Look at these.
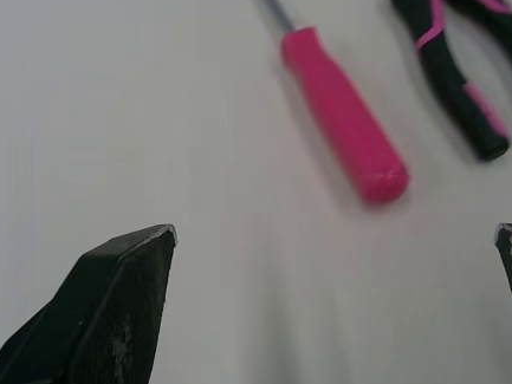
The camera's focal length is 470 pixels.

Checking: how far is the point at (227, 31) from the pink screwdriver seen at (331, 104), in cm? 7.1
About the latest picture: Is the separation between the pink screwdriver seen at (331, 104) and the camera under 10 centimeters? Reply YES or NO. NO
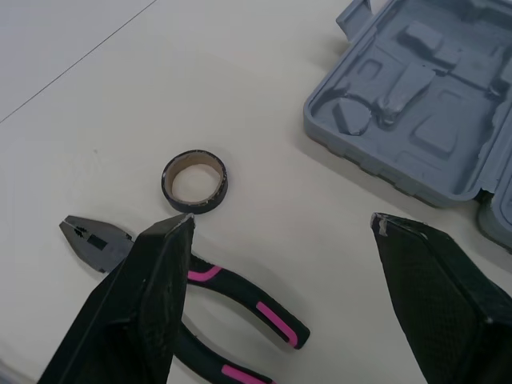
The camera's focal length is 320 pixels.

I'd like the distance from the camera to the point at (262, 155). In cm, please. 21.9
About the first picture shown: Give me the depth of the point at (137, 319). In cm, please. 7.7
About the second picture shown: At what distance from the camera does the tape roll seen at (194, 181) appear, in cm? 21.2
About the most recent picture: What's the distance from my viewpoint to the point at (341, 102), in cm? 22.2
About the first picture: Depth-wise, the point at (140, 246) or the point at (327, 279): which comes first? point at (140, 246)
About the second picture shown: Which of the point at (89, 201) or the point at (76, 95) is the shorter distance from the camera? point at (89, 201)
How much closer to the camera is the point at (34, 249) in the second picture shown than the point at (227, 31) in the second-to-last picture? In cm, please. 4.5
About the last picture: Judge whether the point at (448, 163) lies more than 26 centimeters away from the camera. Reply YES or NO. NO
